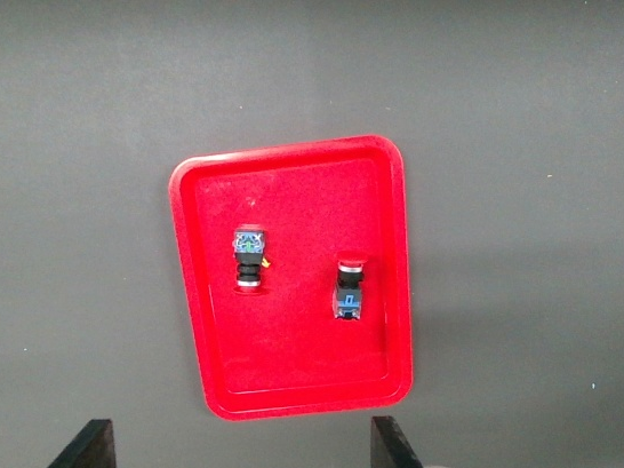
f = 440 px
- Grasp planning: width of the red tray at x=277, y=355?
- About 26.4 centimetres.
